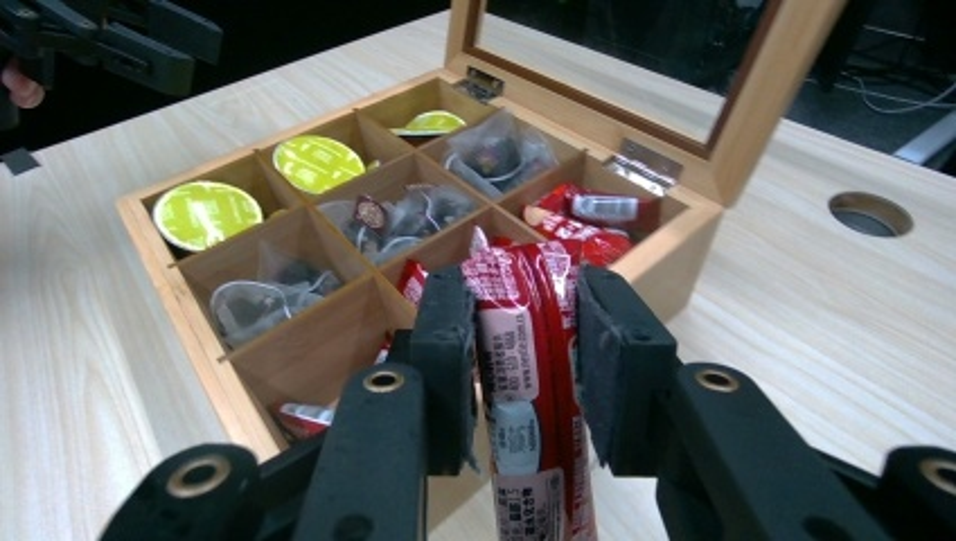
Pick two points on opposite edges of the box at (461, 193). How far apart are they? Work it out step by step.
Physical size ≈ 29.4 cm
Edge pixels: (162, 299), (804, 73)
Apparent size = sqrt((804 - 162)^2 + (299 - 73)^2) = 681 px
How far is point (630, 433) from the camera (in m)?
0.07
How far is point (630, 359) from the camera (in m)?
0.07
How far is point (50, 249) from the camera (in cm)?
35.9
